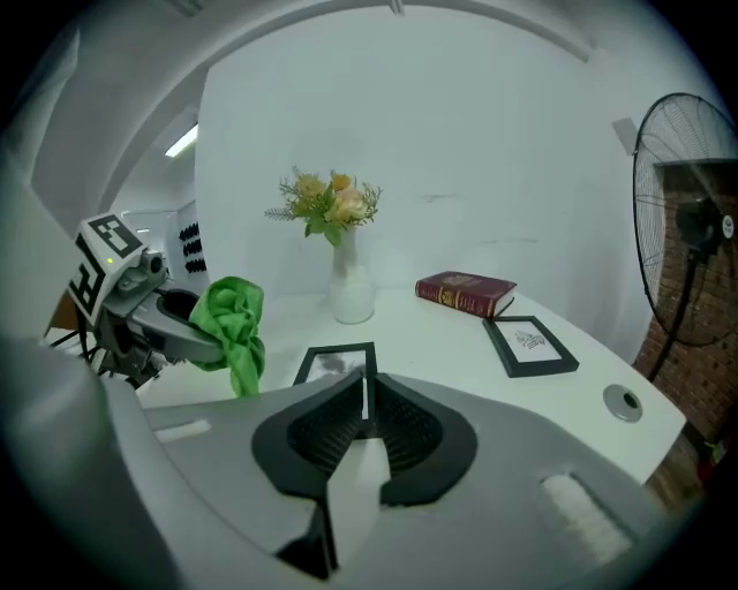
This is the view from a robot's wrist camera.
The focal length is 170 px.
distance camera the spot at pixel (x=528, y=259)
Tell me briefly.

49.7 centimetres or so.

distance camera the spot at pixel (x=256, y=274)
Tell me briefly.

61.0 centimetres or so.

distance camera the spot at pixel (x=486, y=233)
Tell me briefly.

49.4 centimetres or so.

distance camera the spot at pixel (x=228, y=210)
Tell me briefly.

54.0 centimetres or so.

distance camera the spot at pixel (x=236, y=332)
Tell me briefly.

14.1 centimetres or so.

